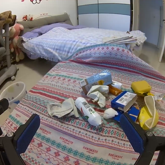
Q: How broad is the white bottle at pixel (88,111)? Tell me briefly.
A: Something like 35 mm.
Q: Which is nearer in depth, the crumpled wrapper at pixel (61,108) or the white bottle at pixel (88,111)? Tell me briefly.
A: Pretty sure it's the white bottle.
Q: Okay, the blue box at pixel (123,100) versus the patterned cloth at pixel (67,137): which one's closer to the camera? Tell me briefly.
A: The patterned cloth, I think.
